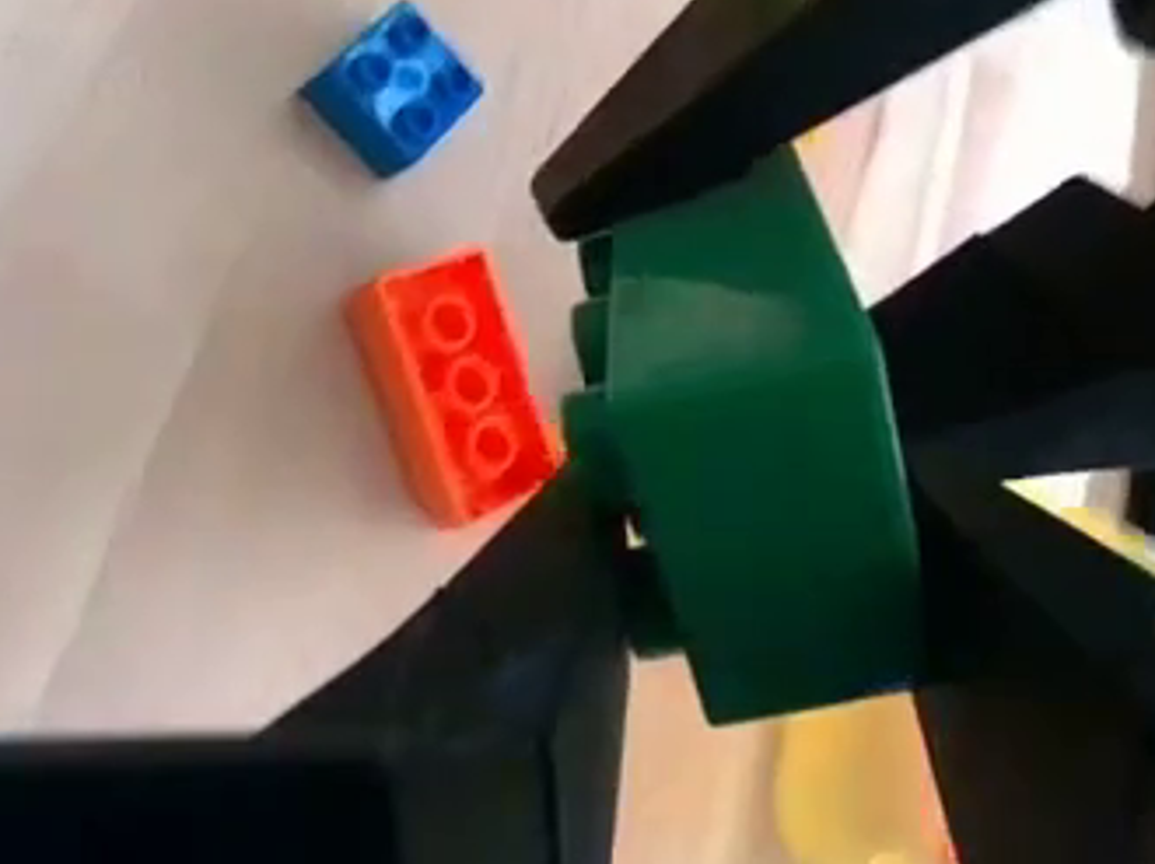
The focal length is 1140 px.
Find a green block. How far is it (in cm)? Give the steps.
Position in the image: (729, 432)
Opposite edges: (612, 504), (888, 403)
Size in the image = √((888 − 612)² + (504 − 403)²) = 294 px
True size ≈ 2.3 cm
Distance = focal length × true size ÷ size in the image = 1140 × 2.3 ÷ 294 = 8.9 cm
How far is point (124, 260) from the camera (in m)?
0.257
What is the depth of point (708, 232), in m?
0.114
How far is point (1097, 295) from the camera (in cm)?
15.1
